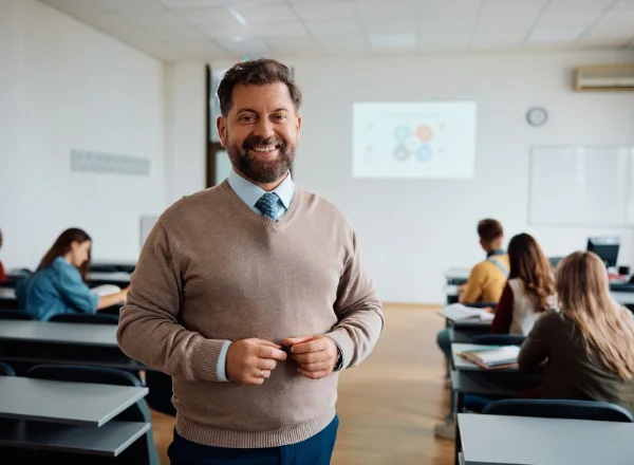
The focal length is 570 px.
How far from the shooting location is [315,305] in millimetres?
1222

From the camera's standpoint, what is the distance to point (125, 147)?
7.13 meters

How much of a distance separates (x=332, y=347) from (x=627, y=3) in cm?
566

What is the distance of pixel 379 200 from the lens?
25.2 ft

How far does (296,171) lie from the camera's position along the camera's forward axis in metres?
7.88

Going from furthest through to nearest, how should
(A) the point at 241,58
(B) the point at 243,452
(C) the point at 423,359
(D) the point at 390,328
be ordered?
(A) the point at 241,58 → (D) the point at 390,328 → (C) the point at 423,359 → (B) the point at 243,452

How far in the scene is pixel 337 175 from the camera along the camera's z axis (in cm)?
777

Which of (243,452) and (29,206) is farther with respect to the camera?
(29,206)

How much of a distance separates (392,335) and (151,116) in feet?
14.5

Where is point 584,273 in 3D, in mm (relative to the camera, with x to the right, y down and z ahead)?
(1058, 161, 2260)

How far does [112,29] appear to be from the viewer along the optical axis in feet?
21.0

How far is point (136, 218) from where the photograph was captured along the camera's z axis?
7438 mm

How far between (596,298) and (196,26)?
546cm

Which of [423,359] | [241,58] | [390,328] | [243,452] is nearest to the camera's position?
[243,452]

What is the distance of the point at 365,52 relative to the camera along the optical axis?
735 cm

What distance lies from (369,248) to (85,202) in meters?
3.61

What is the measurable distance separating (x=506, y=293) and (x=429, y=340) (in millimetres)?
2837

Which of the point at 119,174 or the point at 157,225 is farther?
the point at 119,174

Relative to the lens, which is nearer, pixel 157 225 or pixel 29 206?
pixel 157 225

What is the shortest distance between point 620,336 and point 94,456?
2.11 m

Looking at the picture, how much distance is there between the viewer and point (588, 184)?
7129 mm

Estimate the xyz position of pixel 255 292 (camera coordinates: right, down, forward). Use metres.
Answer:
(-0.13, 0.12, 1.17)

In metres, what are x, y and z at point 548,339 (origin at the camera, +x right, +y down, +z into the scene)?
(0.91, 0.42, 2.24)
